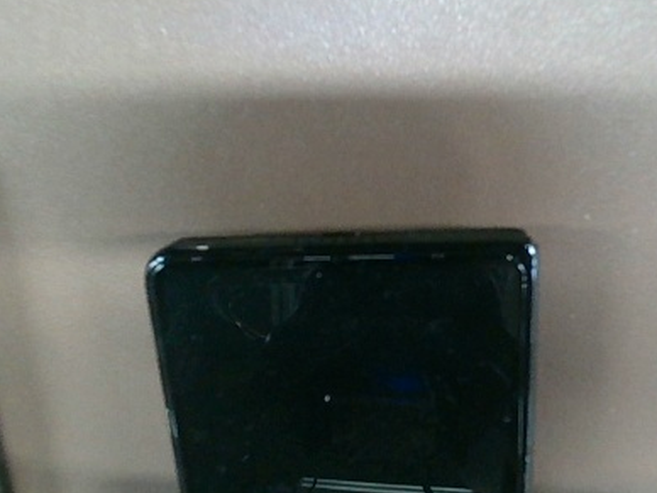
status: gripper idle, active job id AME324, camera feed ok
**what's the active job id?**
the active job id is AME324.

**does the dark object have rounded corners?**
yes, its top corners are rounded.

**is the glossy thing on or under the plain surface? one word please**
on

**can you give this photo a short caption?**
shiny black rectangular object on a brownish surface

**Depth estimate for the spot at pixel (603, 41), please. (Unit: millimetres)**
116

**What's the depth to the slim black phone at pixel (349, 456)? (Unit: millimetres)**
128

